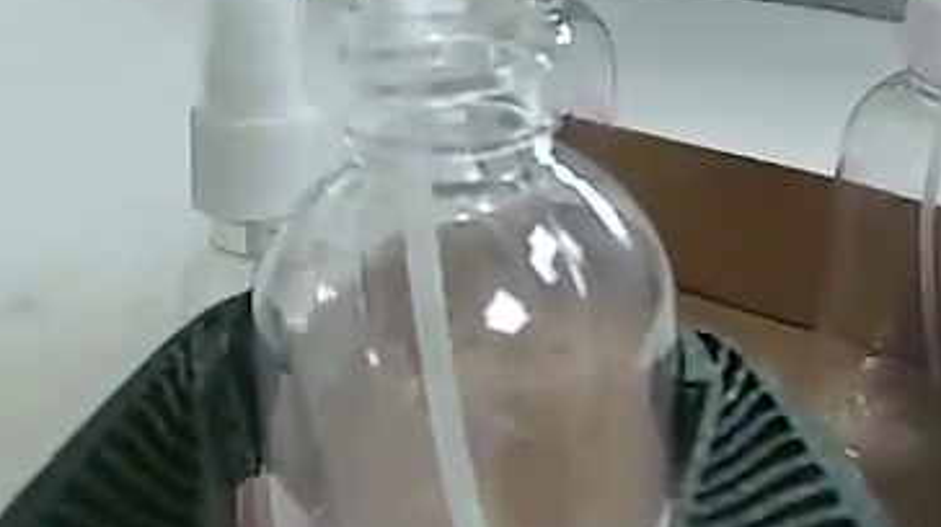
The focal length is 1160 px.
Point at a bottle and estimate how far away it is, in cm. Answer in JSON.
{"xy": [466, 298], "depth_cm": 10.9}
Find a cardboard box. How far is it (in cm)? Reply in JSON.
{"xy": [743, 226], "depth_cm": 30.8}
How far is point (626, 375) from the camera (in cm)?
11.4
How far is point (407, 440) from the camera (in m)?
0.114
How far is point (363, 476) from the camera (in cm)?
11.7
